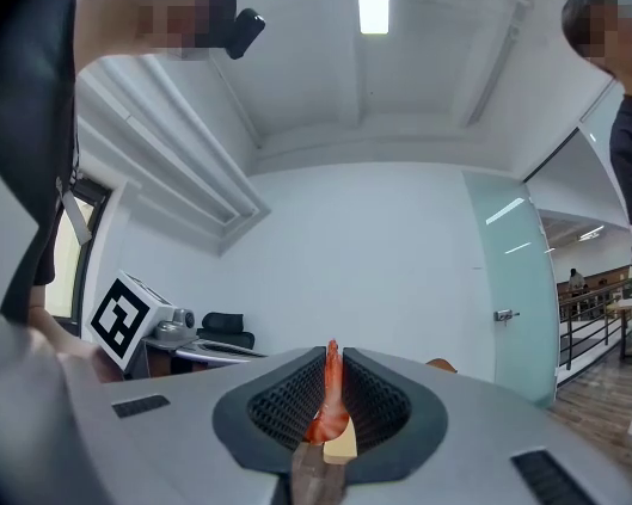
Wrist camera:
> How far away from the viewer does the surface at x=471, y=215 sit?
about 1.26 m
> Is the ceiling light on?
Yes, the ceiling light is on.
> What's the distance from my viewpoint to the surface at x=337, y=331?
about 1.25 m
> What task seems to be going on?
Gripping a shrimp-like food item
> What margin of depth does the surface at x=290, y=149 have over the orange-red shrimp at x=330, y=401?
about 1.97 m
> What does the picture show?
A wide-angle view from a gripper holding an orange-red shrimp-like item, in a white room with people standing close by.
